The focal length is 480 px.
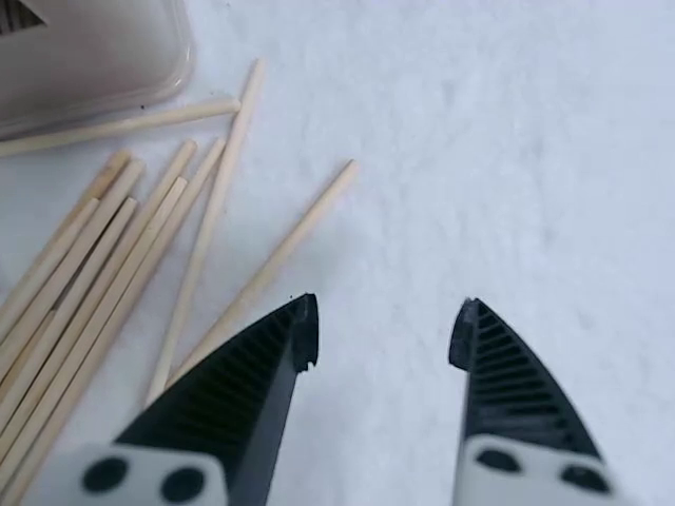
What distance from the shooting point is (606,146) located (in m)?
0.212

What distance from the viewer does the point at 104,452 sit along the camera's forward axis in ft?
0.249

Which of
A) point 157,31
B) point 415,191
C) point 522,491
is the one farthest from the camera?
point 415,191

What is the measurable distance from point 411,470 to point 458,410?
30 millimetres

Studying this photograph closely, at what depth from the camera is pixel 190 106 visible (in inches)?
8.00

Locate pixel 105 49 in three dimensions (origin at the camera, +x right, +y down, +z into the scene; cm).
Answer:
(-7.4, -6.4, 15.7)

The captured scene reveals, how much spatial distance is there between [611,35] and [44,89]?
239 millimetres

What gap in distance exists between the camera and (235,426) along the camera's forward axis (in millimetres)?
87

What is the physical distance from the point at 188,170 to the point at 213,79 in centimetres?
4.2

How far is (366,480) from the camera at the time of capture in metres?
0.191

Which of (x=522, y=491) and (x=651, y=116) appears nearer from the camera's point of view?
(x=522, y=491)

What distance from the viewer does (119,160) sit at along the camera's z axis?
199mm

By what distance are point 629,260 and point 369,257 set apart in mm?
111

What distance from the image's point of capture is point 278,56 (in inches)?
8.36

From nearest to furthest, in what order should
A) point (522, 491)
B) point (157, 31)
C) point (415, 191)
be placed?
point (522, 491), point (157, 31), point (415, 191)

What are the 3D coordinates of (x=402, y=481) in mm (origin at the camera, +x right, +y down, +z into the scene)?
(28, 93, 191)

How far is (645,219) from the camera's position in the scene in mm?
208

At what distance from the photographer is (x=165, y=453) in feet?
0.250

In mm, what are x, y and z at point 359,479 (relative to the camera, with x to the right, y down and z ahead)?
(11, 93, 191)

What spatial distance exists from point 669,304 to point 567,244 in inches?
1.95

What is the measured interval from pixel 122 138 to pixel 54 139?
1.05 inches

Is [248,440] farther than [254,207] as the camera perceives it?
No

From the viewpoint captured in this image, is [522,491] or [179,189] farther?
[179,189]
